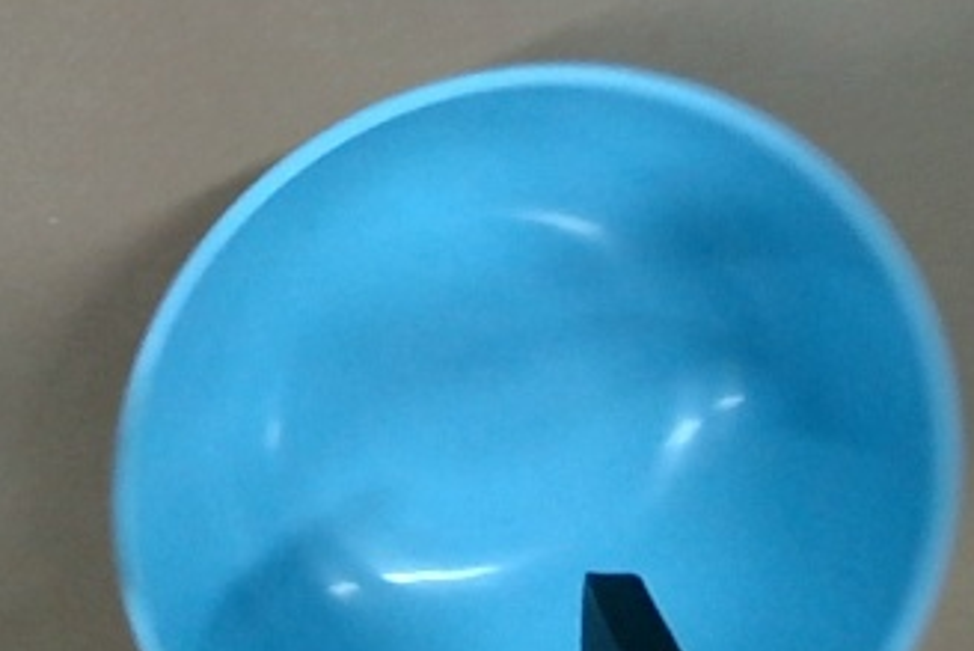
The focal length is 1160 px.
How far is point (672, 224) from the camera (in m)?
0.209
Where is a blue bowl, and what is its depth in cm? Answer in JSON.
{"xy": [535, 456], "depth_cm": 22.7}
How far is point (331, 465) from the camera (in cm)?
22.1
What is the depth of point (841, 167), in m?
0.236
